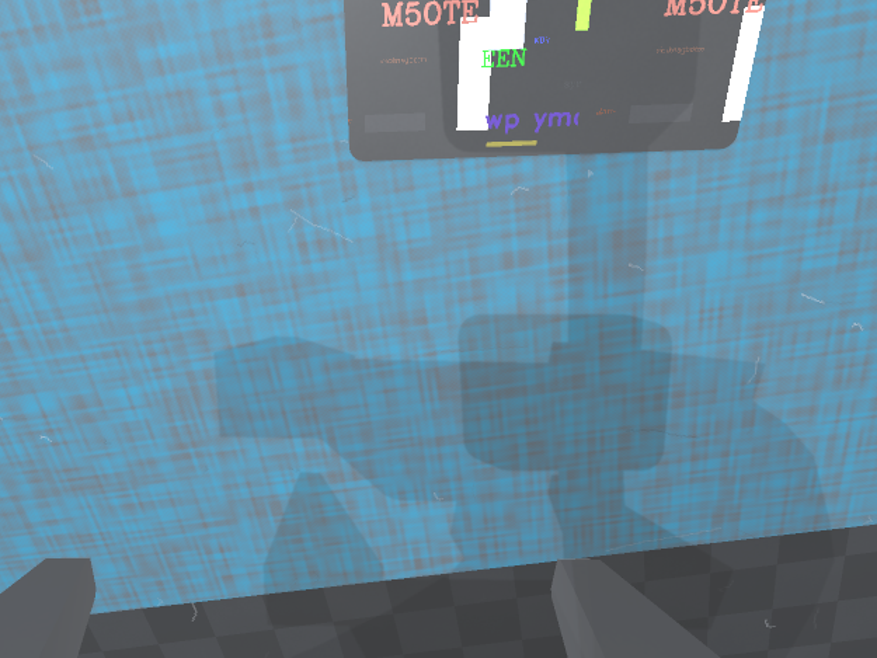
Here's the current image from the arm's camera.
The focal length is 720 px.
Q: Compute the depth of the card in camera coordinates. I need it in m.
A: About 0.154 m
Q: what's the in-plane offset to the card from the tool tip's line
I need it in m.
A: Right 0.047 m, then up 0.049 m
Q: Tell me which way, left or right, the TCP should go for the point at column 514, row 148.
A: Right
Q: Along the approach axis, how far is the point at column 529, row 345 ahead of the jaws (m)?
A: About 0.093 m
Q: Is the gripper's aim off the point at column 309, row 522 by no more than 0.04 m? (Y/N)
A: N
